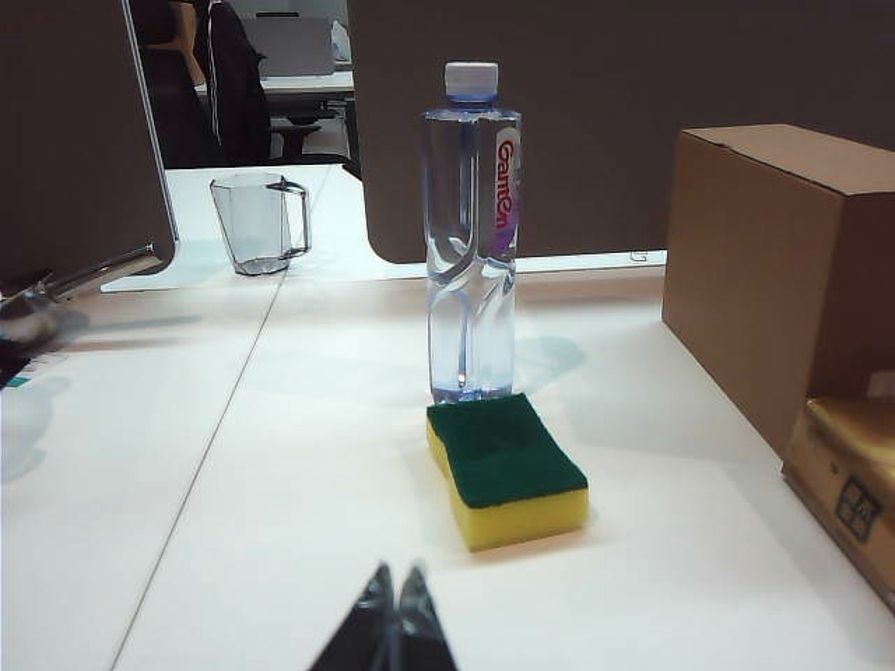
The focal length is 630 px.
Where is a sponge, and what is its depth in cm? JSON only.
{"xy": [518, 488], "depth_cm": 34.3}
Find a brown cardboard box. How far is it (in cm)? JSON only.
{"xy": [781, 271], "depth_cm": 38.9}
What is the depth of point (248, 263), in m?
0.736
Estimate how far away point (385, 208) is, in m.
0.682
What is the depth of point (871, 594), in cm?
30.9
